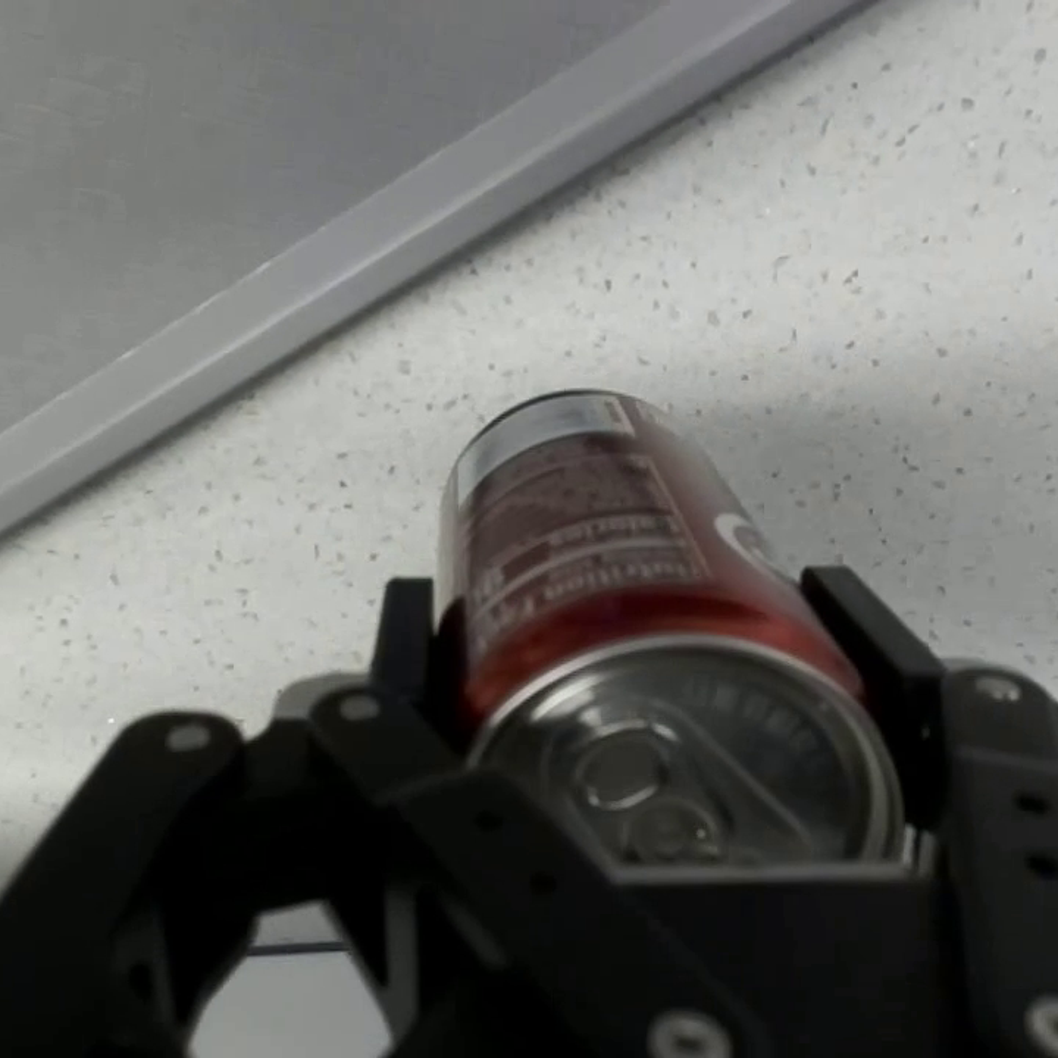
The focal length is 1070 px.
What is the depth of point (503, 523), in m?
0.162
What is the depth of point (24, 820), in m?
0.371
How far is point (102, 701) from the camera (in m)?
0.349
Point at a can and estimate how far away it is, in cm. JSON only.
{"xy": [663, 685], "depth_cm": 12.8}
